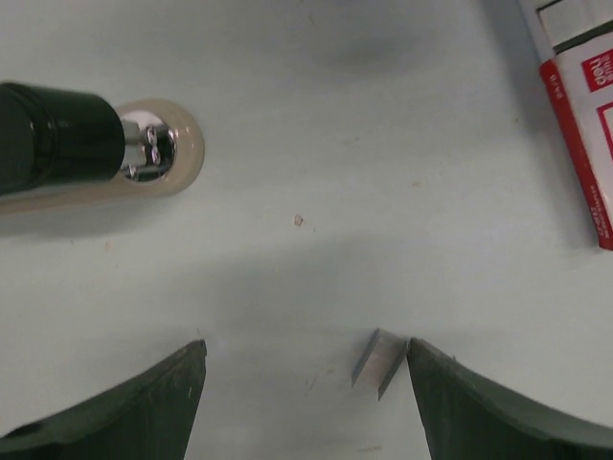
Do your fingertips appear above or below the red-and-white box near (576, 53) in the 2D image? Below.
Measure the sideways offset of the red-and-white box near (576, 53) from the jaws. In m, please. Right 0.084 m.
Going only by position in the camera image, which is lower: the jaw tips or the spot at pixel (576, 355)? The spot at pixel (576, 355).
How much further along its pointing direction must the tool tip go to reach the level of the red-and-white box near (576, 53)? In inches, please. Around 1.3 in.
